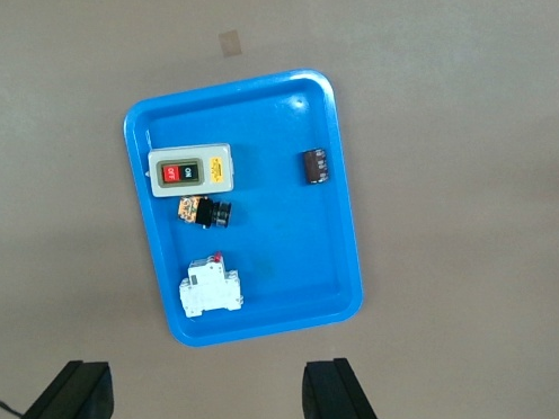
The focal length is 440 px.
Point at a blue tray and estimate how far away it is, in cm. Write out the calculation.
Location: (334, 270)
Endpoints: (223, 84), (270, 333)
Size in pixels = sqrt((270 - 223)^2 + (333 - 84)^2) = 253 px
True size ≈ 33.0 cm
Depth = focal length * true size / size in pixels = 440 * 33.0 / 253 = 57.4 cm
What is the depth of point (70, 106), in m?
0.56
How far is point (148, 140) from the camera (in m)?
0.57
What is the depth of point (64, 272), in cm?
60.5
